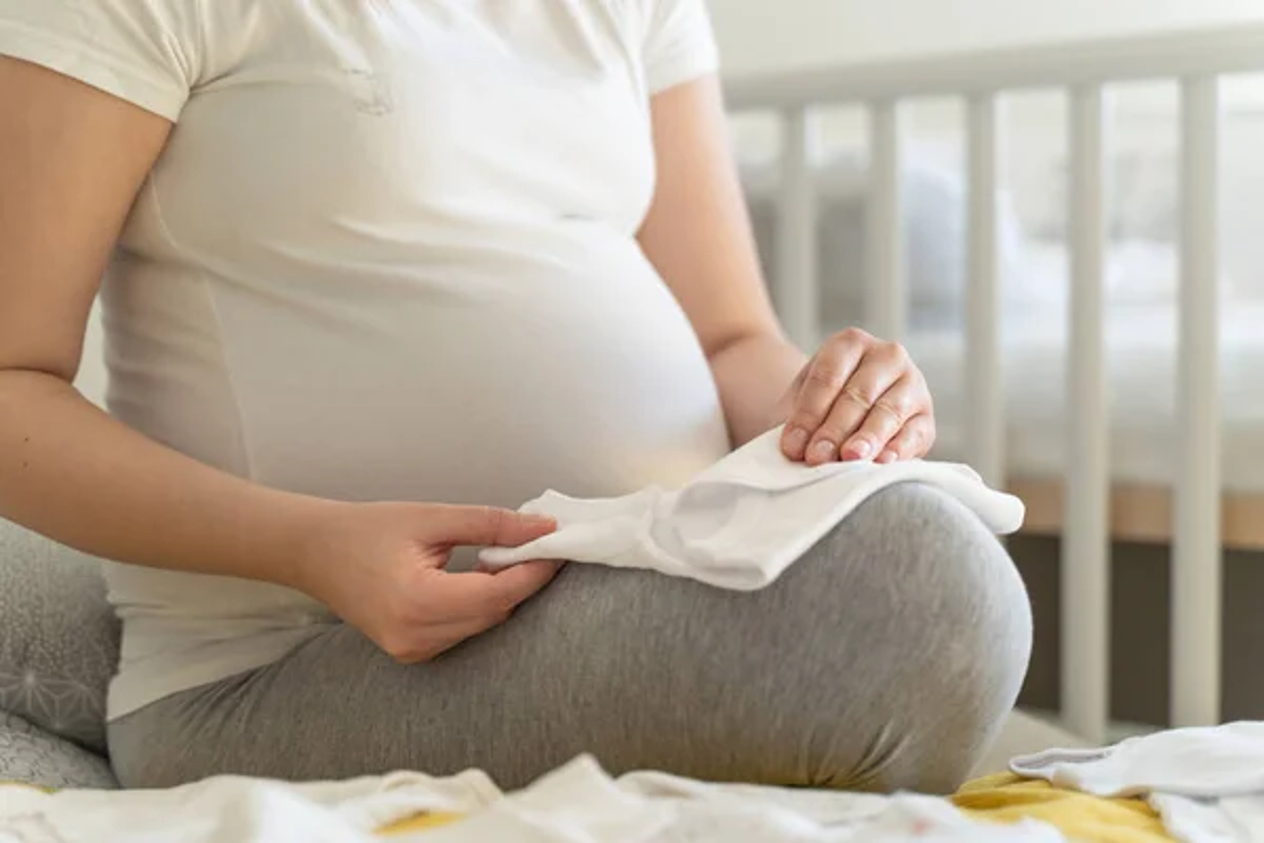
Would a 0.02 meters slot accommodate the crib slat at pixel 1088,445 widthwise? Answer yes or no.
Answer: no
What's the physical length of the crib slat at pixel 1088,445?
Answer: 0.63 meters or so.
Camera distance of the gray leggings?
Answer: Approximately 1.43 meters.
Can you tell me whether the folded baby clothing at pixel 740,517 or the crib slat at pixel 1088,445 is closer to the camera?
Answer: It's the folded baby clothing.
